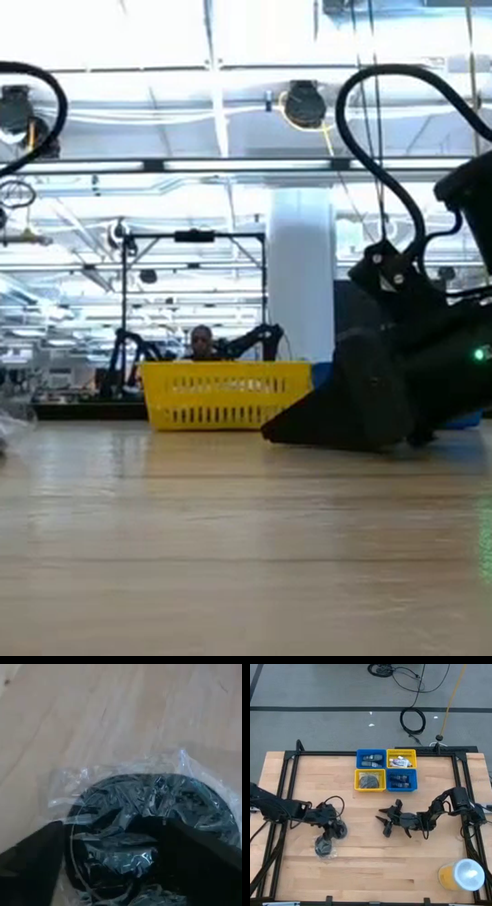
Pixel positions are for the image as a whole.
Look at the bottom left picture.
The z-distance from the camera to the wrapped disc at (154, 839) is 10.1 cm.
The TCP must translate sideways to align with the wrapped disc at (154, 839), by 1.9 cm right.
